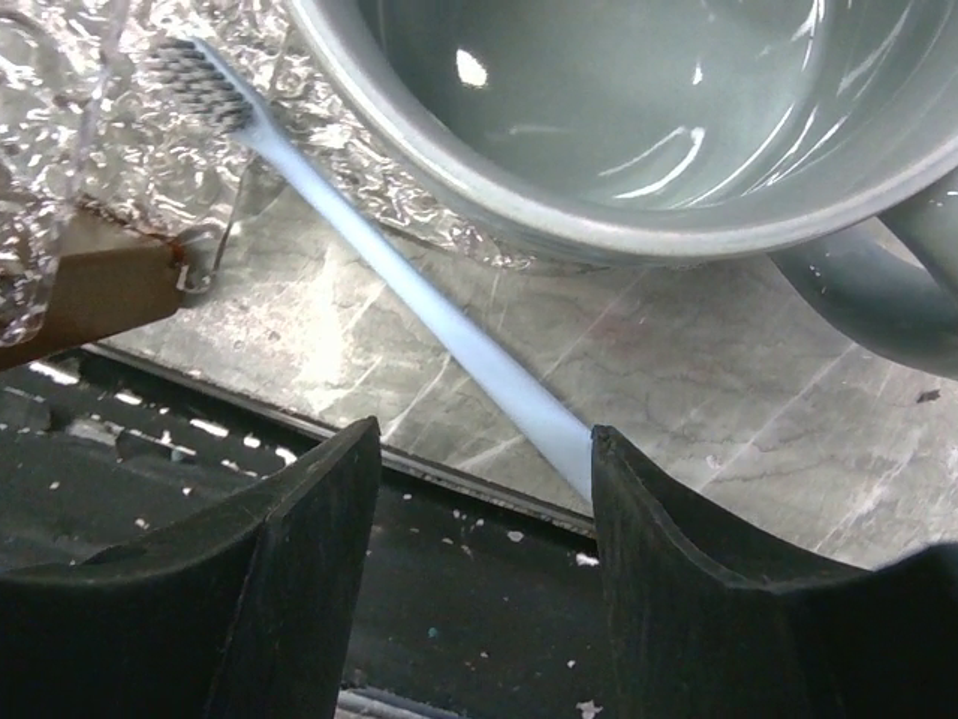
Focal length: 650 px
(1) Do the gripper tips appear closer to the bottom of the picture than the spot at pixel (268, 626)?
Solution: No.
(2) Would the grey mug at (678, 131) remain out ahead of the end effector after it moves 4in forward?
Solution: no
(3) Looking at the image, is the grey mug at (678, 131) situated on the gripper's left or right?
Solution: To center on the grey mug at (678, 131), the arm must translate right.
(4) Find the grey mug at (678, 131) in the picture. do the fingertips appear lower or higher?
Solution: In the picture, the fingertips appear lower than the grey mug at (678, 131).
